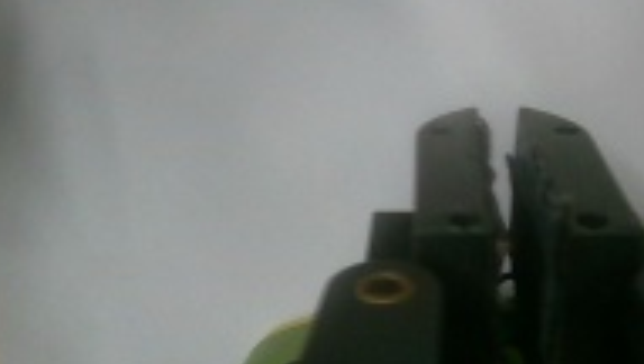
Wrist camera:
**Please report the distance between the lens and pixel [463, 8]. (Unit: centimeters)**
Roughly 15 centimetres.

**What is the distance between pixel [558, 278] and pixel [396, 89], measured point to point? (Unit: centimeters)**
Roughly 8 centimetres.

**Say which is nearer to the lens: pixel [396, 89] or pixel [642, 210].**
Pixel [642, 210].

**What's the camera's distance to pixel [82, 8]? (Unit: centimeters)**
Roughly 17 centimetres.

